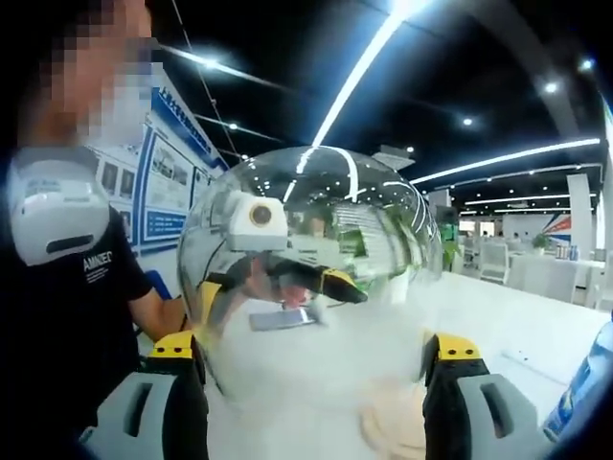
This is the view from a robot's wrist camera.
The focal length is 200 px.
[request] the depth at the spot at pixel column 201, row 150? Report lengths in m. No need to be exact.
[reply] 2.75 m
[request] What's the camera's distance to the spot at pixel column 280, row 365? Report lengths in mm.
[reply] 70 mm
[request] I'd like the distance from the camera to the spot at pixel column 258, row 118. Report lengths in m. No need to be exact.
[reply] 2.94 m
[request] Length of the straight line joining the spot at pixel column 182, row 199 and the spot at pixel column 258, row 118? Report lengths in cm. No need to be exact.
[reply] 185 cm
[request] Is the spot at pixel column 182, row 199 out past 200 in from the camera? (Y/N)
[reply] N
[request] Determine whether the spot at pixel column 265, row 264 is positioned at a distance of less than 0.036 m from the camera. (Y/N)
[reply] N
